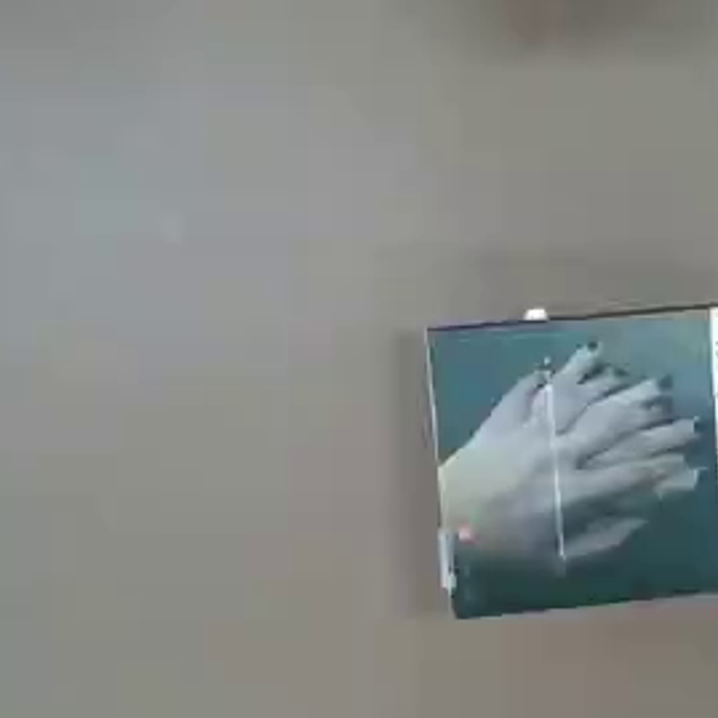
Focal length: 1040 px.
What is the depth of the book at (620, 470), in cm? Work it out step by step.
True size ≈ 16.2 cm
Opposite edges: (609, 313), (629, 598)
Size in pixels = √((629 − 609)² + (598 − 313)²) = 286 px
Depth = focal length × true size / size in pixels = 1040 × 16.2 / 286 = 58.9 cm
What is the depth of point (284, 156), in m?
0.58
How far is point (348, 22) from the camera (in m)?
0.57
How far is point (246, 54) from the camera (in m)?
0.57
